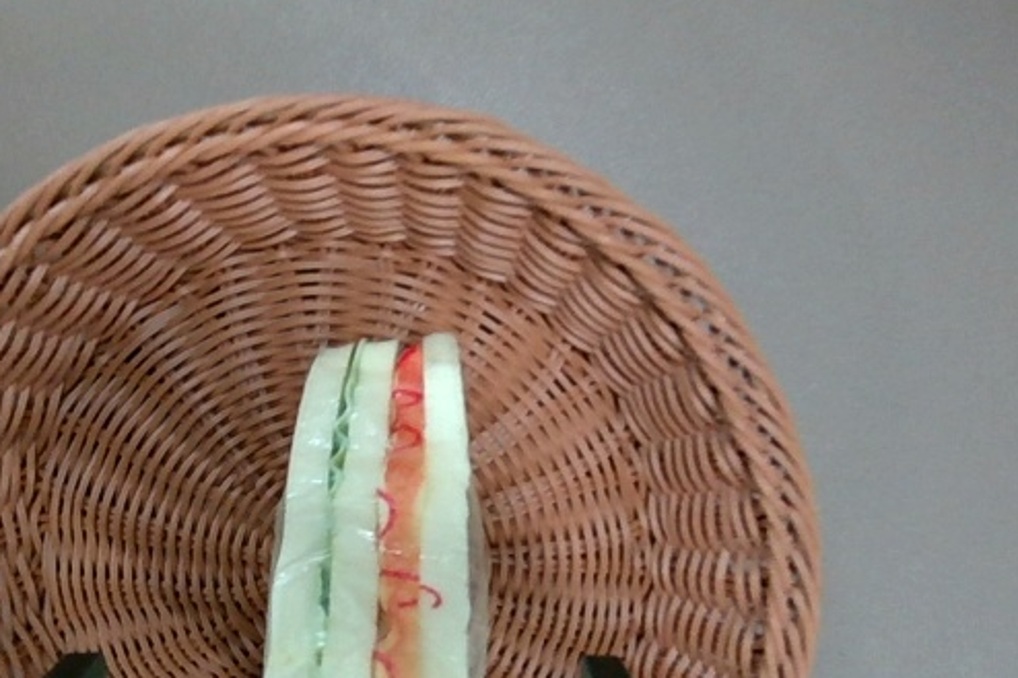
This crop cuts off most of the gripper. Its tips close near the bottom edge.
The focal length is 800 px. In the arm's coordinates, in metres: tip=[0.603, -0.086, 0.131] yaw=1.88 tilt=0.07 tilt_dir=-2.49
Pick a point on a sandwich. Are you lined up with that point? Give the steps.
Sandwich: pixel (374, 606)
Spot straight below the gripper: (361, 614)
Offset right in the image ≈ 0.002 m
Offset up in the image ≈ 0.000 m
Image right, in the arm's axes = (cos(yaw), sin(yaw)) = (cos(1.88), sin(1.88)) = (-0.304, 0.953)
Image up, in the arm's axes = (-sin(yaw), cos(yaw)) = (-0.953, -0.304)
Move = offset right × image right + offset up × image up = 0.002 × (-0.304, 0.953) + 0.000 × (-0.953, -0.304) = (-0.001, 0.002) m
Goal = tip + move = (0.603, -0.086) + (-0.001, 0.002) = (0.602, -0.084) m
Length of the move = √((-0.001)² + 0.002²) = 0.002 m
Lined up (within 0.02 m)? 0.002 < 0.02, so yes
